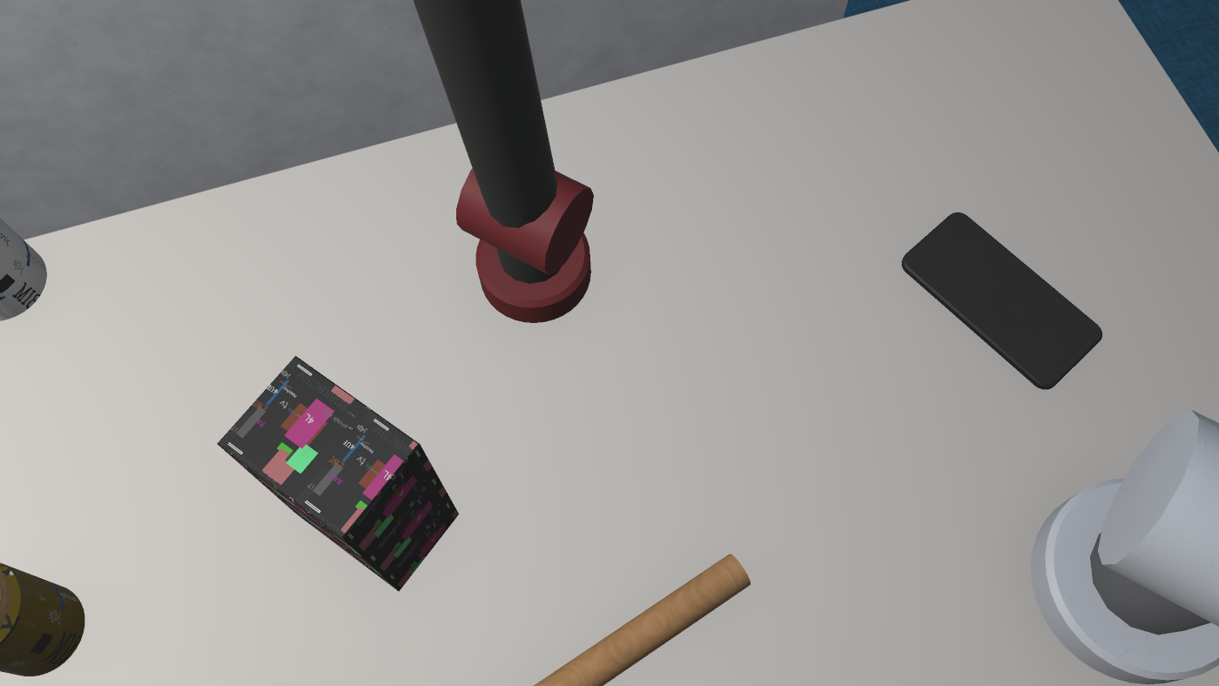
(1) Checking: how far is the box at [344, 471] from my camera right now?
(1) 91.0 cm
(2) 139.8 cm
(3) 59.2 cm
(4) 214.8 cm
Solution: (3) 59.2 cm
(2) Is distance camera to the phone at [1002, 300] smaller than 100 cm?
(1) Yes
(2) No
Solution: (1) Yes
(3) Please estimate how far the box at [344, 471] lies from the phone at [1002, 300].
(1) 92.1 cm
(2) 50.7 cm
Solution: (2) 50.7 cm
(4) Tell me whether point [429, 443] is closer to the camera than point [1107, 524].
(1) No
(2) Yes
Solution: (1) No
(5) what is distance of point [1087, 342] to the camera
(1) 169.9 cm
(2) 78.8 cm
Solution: (2) 78.8 cm
